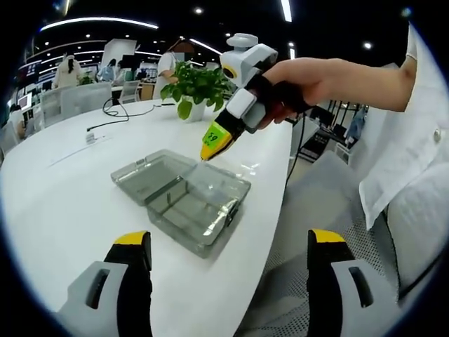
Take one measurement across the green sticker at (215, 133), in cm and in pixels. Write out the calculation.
Real size ~ 2.9 cm
Opposite edges: (206, 145), (221, 126)
Apparent size = sqrt((221 - 206)**2 + (145 - 126)**2) = 24 px
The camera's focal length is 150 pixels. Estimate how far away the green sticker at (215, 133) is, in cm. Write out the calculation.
Distance = focal length * real size / apparent size = 150 * 2.9 / 24 = 18.1 cm
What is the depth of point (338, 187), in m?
0.220
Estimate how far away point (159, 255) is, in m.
0.166
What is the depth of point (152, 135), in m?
0.481
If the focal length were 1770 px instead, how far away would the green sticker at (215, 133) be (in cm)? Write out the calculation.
Distance = focal length * real size / apparent size = 1770 * 2.9 / 24 = 213.9 cm
